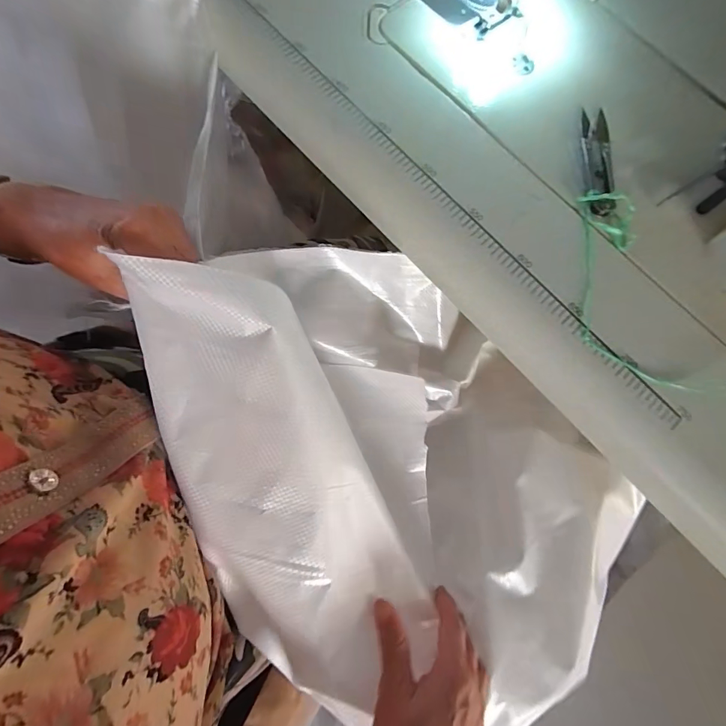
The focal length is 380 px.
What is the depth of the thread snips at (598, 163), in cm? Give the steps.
Endpoints: (598, 111), (608, 216)
True size ≈ 8.1 cm
Size in pixels = √((608 − 598)² + (216 − 111)²) = 105 px
Depth = focal length × true size ÷ size in pixels = 380 × 8.1 ÷ 105 = 29.3 cm
